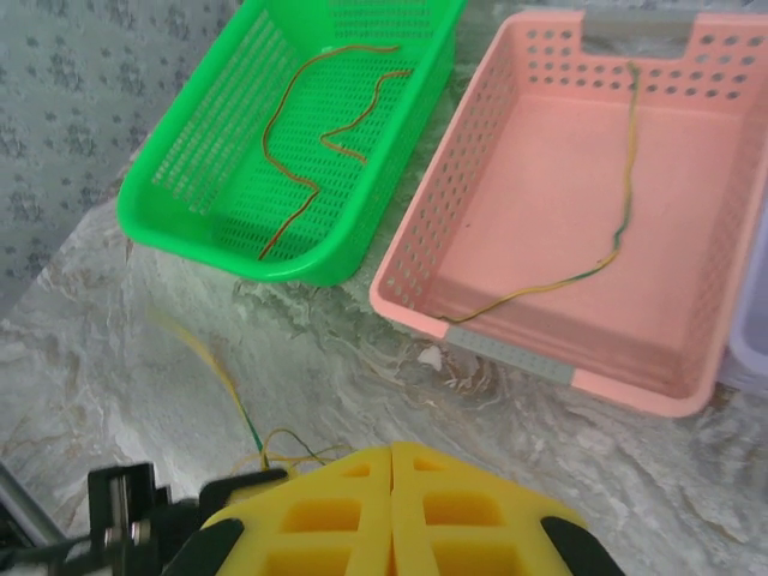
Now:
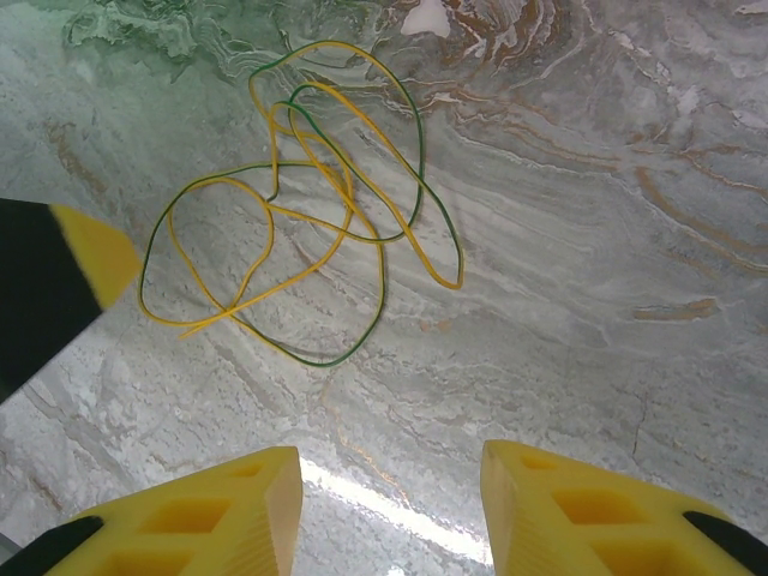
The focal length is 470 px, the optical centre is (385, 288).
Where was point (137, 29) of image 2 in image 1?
[279, 300]
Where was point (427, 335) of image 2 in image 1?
hidden
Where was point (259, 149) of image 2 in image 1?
[331, 395]
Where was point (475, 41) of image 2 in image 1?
[451, 378]
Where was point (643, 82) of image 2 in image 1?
[522, 428]
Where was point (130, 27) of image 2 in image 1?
[275, 297]
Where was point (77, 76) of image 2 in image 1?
[237, 312]
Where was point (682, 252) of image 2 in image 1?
hidden
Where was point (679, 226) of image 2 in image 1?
hidden
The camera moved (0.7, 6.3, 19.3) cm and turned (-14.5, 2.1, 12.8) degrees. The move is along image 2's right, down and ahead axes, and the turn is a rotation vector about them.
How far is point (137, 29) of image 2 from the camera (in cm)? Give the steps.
Match in image 1: (279, 300)
Lens distortion: small
Corrected for the turn = (279, 300) rotated by (14.5, -2.1, -12.8) degrees = (250, 206)
Parallax in y = 206 - 29 = 177 px
Pixels from centre = 206 - 288 = -82 px
Depth = (focal length · move down - pixels from centre · move ahead) / parallax = (470 · 6.3 - (-82) · 19.3) / 177 = (2961 - (-1582.6)) / 177 = 4543.6 / 177 = 25.7 cm
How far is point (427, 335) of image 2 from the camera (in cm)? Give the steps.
Match in image 1: hidden, so can't triangulate
Estimated depth ≈ 17.8 cm
